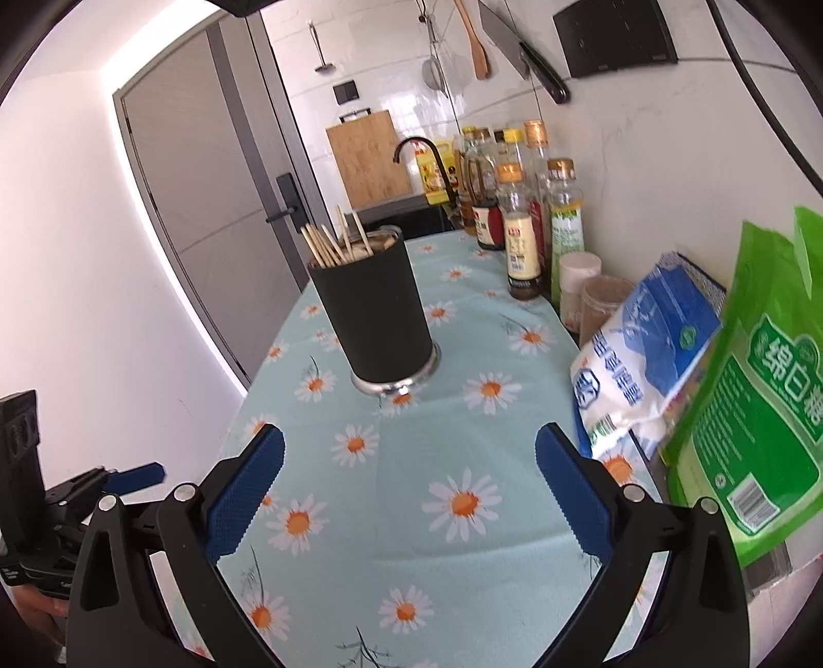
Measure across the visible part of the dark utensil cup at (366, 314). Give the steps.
Real span ≈ 10.1 cm
Opposite edges: (333, 329), (418, 292)
Span in pixels = √((418 − 333)² + (329 − 292)²) = 93 px
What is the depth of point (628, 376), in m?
0.224
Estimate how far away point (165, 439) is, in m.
1.146
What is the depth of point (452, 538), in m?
0.213
